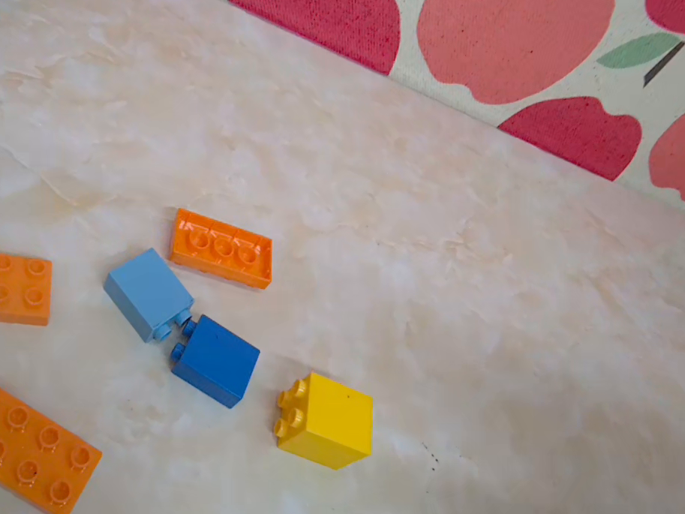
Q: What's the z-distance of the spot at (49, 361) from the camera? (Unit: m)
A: Approx. 0.219 metres.
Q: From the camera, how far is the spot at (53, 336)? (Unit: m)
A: Approx. 0.227 metres.
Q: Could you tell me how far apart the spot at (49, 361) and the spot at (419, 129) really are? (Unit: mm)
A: Approx. 406 millimetres.
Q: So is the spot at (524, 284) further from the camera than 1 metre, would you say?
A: No.
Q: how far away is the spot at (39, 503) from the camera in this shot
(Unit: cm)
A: Approx. 17.8 centimetres.
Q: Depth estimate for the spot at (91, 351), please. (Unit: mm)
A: Approx. 235 millimetres.
